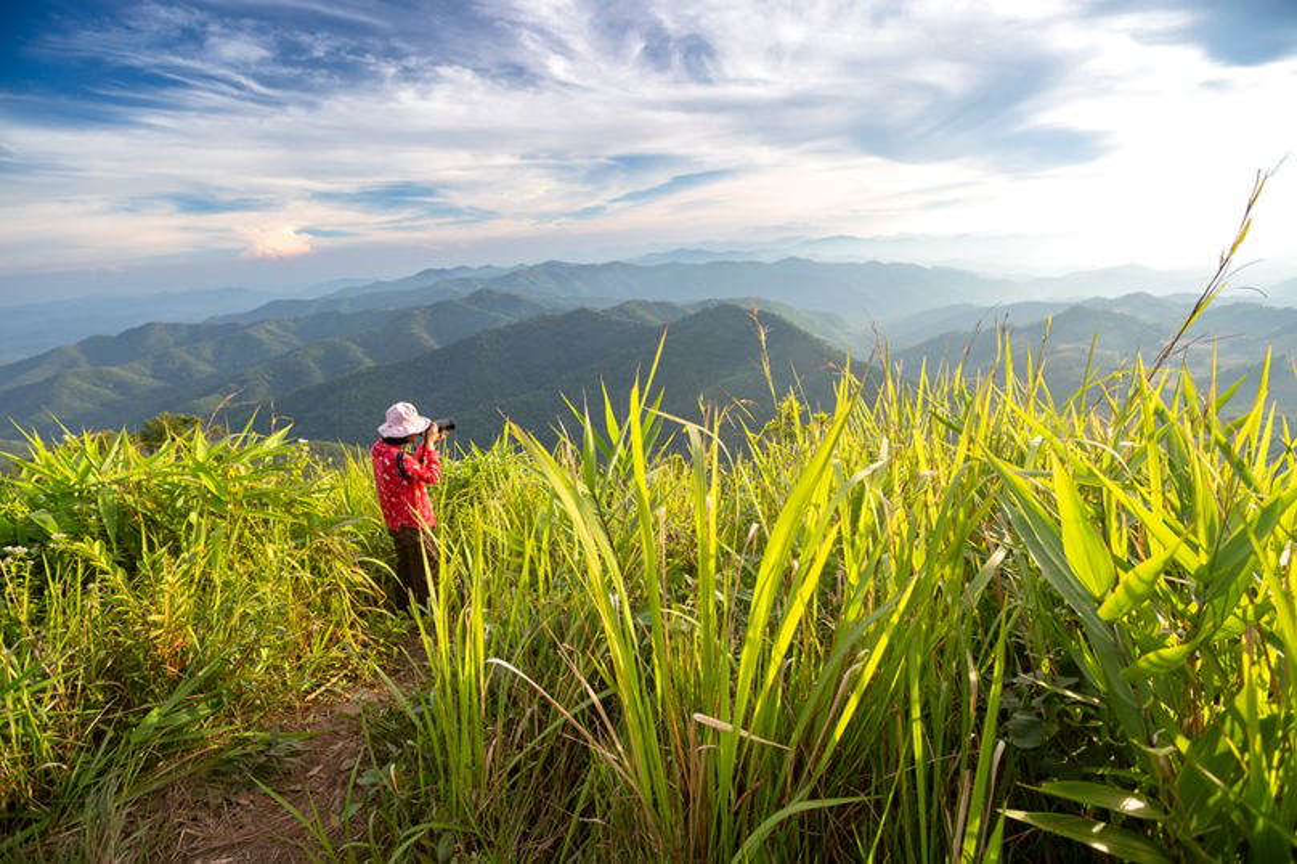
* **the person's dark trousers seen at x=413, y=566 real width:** 0.30 m.
